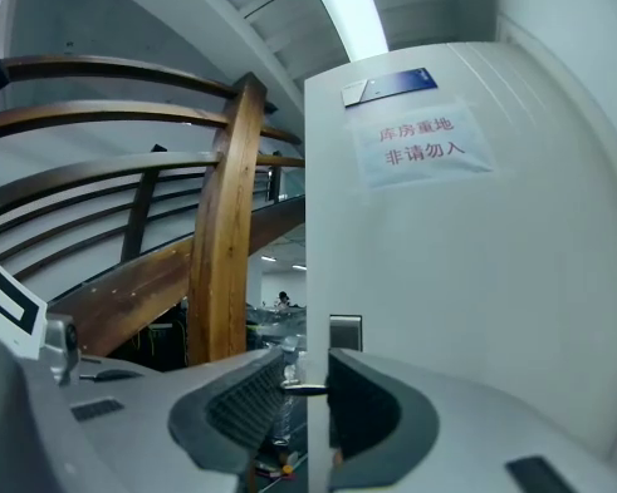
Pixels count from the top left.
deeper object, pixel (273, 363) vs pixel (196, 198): pixel (196, 198)
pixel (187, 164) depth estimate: 54.8 centimeters
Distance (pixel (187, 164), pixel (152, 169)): 12.6 centimeters
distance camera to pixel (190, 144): 184.2 centimeters
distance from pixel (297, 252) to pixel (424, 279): 308.8 centimeters
